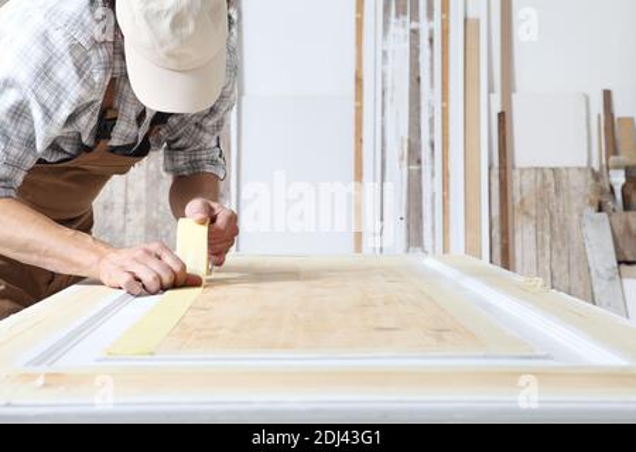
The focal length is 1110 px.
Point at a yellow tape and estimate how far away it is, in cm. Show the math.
Pixel: (170, 300)
Edges: (134, 355), (208, 225)
Apparent span = √((208 − 134)² + (355 − 225)²) = 150 px
Physical span ≈ 20.0 cm
Depth = focal length × physical span ÷ apparent span = 1110 × 20.0 ÷ 150 = 148.0 cm
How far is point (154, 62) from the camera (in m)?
1.812
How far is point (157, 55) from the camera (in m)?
1.796
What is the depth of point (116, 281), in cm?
165.6
